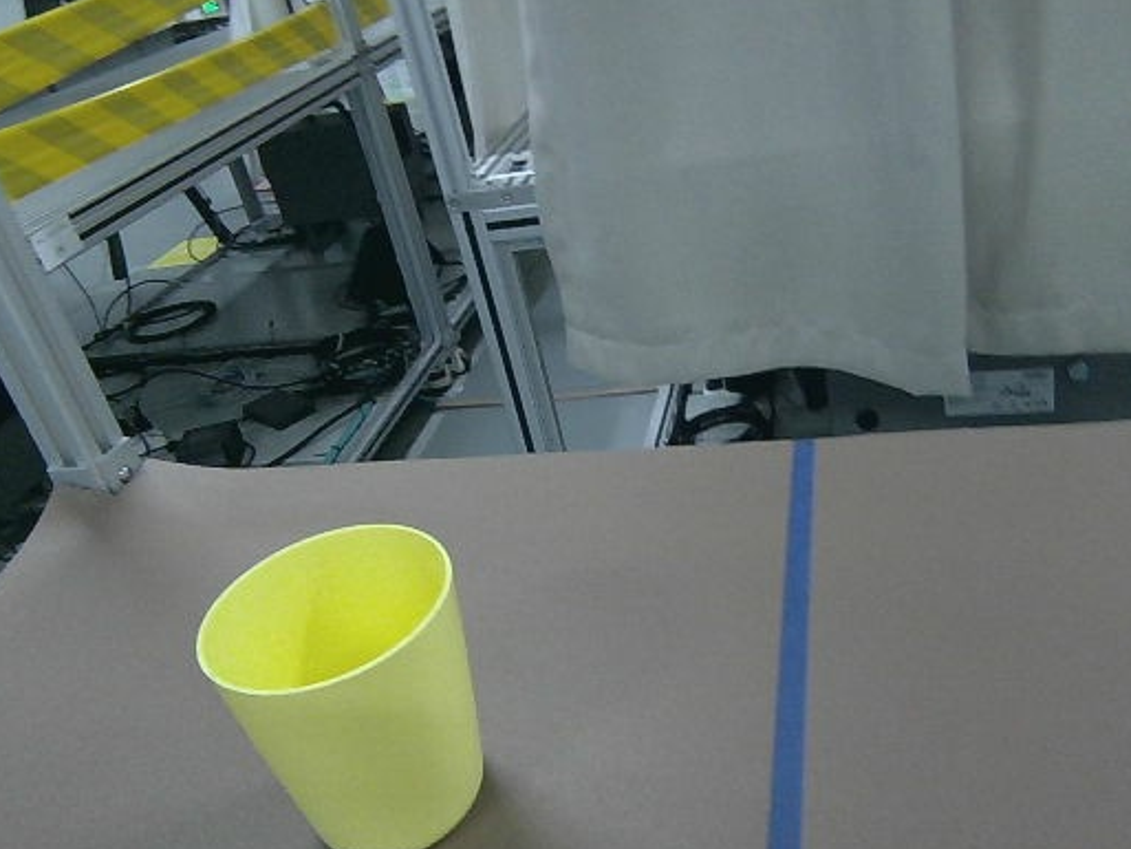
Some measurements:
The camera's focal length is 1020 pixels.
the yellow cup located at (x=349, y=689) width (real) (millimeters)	69
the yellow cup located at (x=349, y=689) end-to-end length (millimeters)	108
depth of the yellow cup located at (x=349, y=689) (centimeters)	28.2
